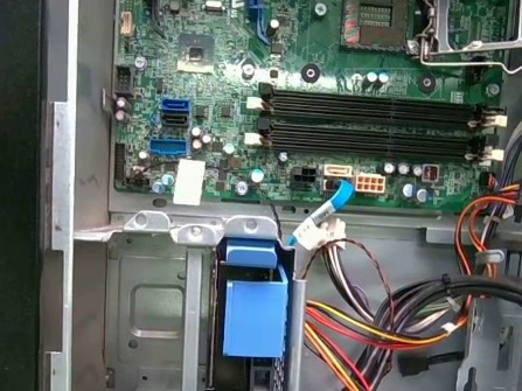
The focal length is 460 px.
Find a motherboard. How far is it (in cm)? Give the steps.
Position in the image: (280, 78)
Opposite edges: (115, 79), (499, 93)
Span in pixels = sqrt((499 - 115)^2 + (93 - 79)^2) = 384 px
Real span: about 24.2 cm
Distance from the camera = focal length * real span / span in pixels = 460 * 24.2 / 384 = 29.0 cm
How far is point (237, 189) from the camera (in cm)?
29.1
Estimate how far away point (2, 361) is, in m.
0.14
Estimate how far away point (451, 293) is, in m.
0.27
